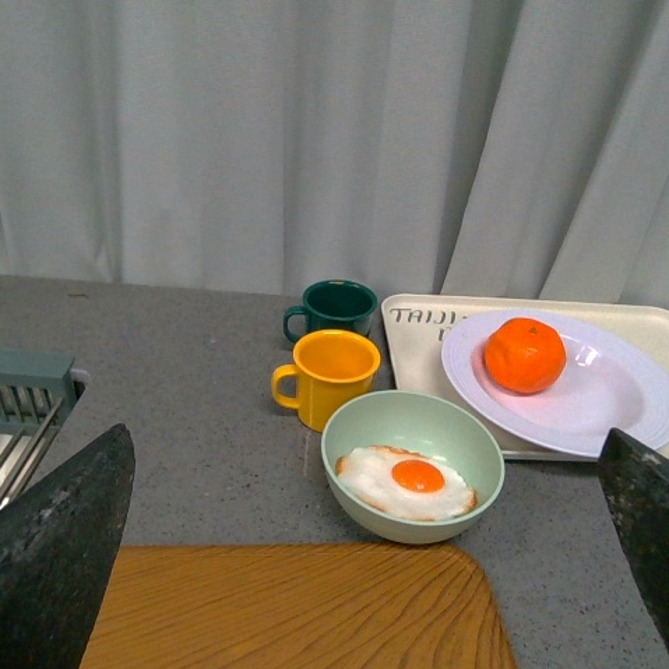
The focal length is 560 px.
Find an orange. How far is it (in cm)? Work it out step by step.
Location: (524, 355)
Endpoints: (490, 338), (560, 373)
Size in the image = sqrt((560 - 490)^2 + (373 - 338)^2) = 78 px
Physical size ≈ 7.2 cm
Distance from the camera = focal length * physical size / size in the image = 560 * 7.2 / 78 = 51.7 cm
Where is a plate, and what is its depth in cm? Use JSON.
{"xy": [611, 384], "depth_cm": 57.6}
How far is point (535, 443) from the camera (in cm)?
47.0
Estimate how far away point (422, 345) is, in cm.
62.4
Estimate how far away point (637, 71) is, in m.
0.534
